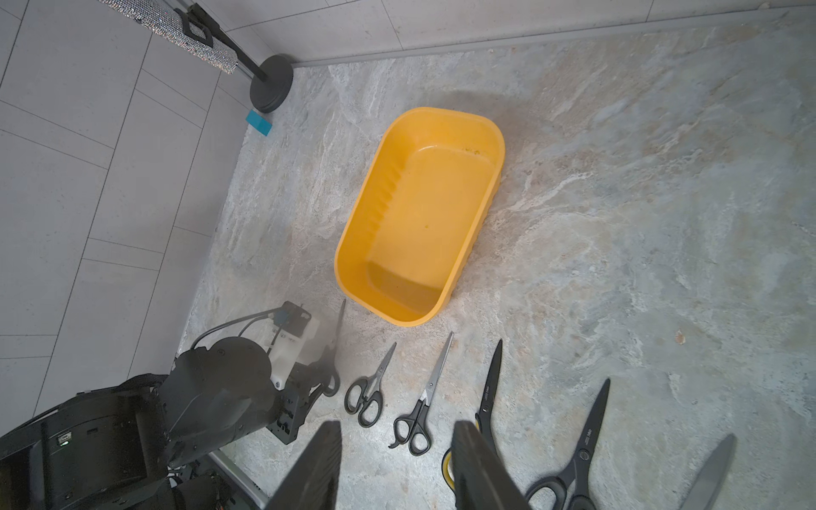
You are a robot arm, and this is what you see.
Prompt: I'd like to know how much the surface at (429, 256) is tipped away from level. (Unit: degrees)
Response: 0°

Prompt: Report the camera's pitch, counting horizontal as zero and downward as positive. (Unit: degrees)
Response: 62°

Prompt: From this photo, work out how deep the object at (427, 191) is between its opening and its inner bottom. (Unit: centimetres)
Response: 6 centimetres

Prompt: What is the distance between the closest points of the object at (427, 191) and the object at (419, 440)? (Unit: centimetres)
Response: 3 centimetres

